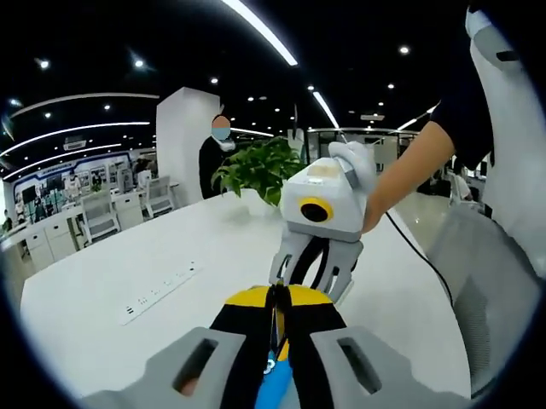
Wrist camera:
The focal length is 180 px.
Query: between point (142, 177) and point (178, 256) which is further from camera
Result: It's point (142, 177).
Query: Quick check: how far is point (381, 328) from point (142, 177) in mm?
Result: I get 3709 mm.
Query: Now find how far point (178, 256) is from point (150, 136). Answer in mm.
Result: I'd say 5856 mm.
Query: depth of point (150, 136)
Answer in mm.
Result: Roughly 4361 mm.
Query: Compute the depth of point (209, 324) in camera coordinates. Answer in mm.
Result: Looks like 236 mm.
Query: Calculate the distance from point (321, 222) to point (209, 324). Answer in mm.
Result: It comes to 254 mm.
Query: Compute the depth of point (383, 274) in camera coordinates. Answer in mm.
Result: 325 mm or so.
